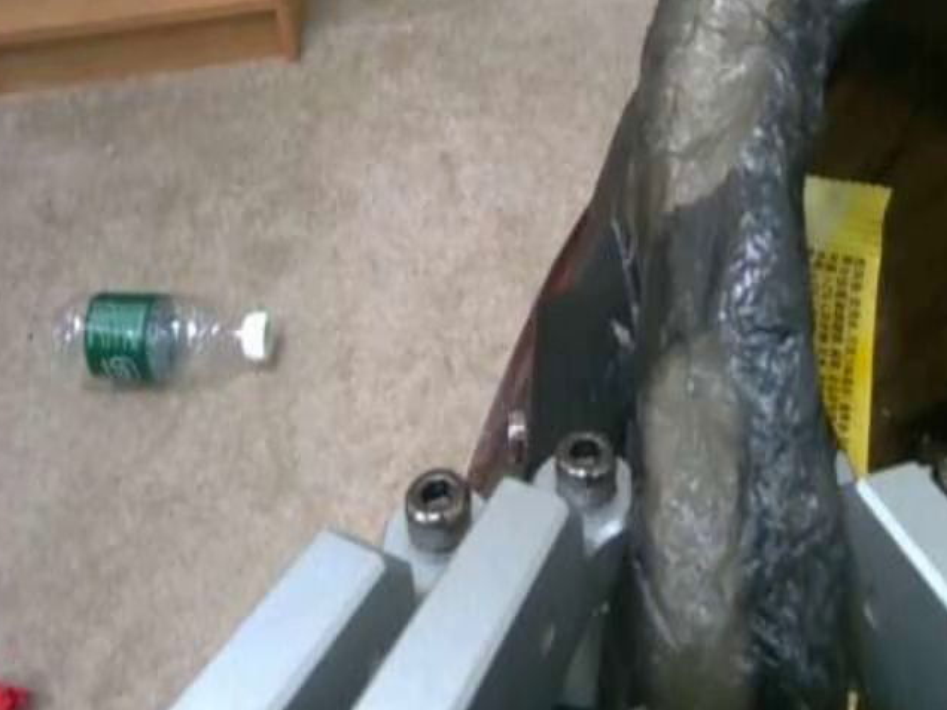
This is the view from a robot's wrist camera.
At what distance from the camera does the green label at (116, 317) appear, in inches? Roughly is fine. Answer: 24 in
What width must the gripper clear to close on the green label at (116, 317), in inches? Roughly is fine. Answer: 2 in
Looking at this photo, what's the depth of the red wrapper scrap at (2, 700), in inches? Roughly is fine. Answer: 19 in
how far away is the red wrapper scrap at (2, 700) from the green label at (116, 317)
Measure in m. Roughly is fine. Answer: 0.22 m
